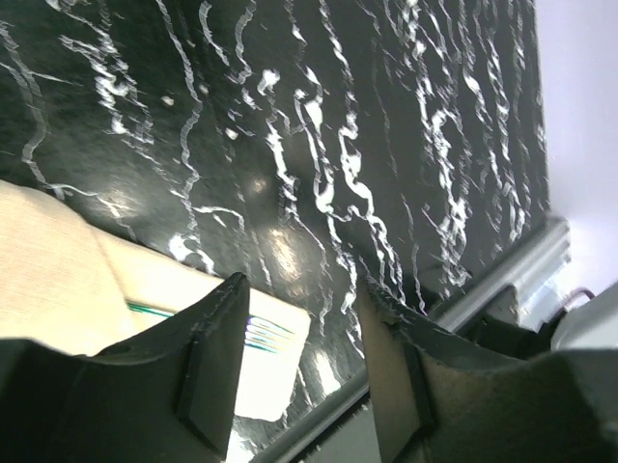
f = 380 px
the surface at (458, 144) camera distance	17.6 inches
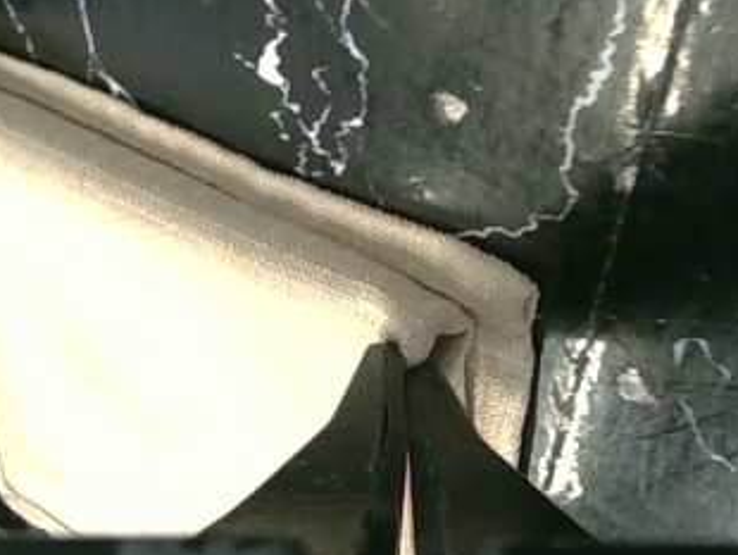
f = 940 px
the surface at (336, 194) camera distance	6.2 inches
